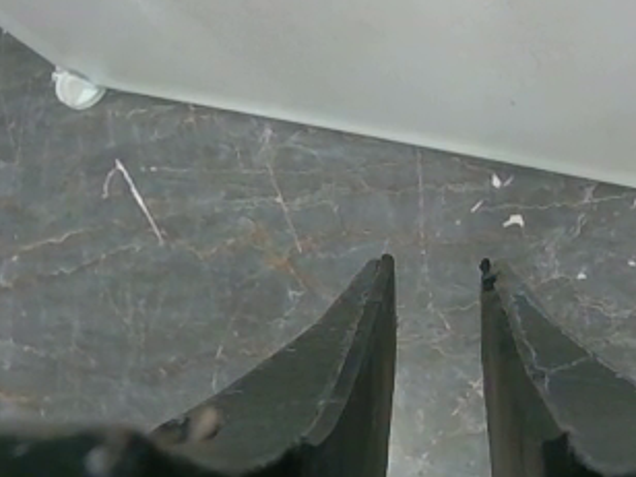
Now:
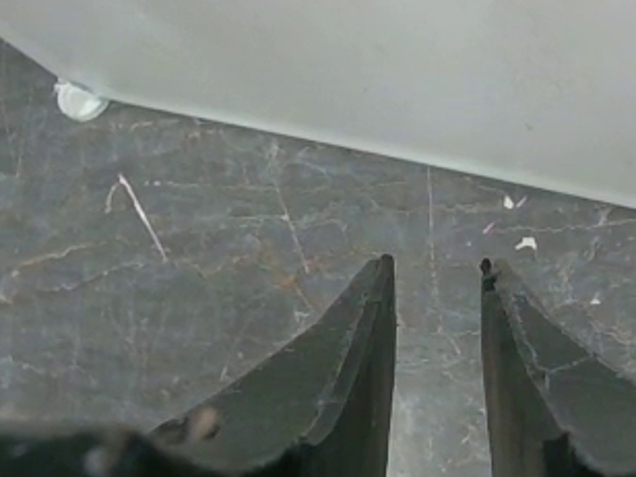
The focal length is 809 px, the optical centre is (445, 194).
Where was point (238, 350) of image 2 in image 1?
[233, 328]
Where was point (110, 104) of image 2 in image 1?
[107, 92]
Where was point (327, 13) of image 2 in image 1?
out of view
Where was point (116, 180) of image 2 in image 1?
[113, 166]
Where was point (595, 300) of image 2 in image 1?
[581, 274]
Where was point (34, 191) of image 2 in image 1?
[32, 178]
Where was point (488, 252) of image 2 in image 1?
[476, 230]
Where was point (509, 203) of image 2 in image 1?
[496, 182]
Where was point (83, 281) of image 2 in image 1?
[82, 265]
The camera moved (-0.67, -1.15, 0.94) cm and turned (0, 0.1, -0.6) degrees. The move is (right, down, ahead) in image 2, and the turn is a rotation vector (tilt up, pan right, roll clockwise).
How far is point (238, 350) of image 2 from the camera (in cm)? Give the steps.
Match in image 1: (233, 328)
Lens distortion: small
Corrected for the turn = (233, 328) rotated by (0, -0.1, 0.6) degrees = (230, 326)
Disparity in y = 326 - 350 = -24 px
Pixels from centre = 326 - 194 = 132 px
Depth = (focal length * move down - pixels from centre * move ahead) / disparity = (809 * (-1.15) - 132 * 0.94) / (-24) = (-930.35 - 124.08) / (-24) = -1054.43 / (-24) = 43.9 cm
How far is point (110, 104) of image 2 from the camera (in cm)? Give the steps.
Match in image 1: (107, 92)
Lens distortion: small
Corrected for the turn = (107, 92) rotated by (0, -0.1, 0.6) degrees = (106, 88)
Disparity in y = 88 - 104 = -16 px
Pixels from centre = 88 - 194 = -106 px
Depth = (focal length * move down - pixels from centre * move ahead) / disparity = (809 * (-1.15) - (-106) * 0.94) / (-16) = (-930.35 - (-99.64)) / (-16) = -830.71 / (-16) = 51.9 cm
